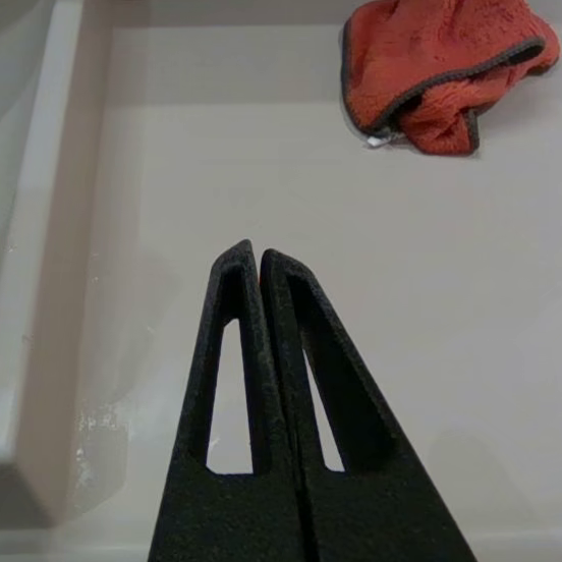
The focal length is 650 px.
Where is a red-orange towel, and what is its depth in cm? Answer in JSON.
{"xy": [446, 43], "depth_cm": 34.2}
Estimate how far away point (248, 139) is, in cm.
34.8
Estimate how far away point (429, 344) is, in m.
0.276
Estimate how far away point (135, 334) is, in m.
0.281
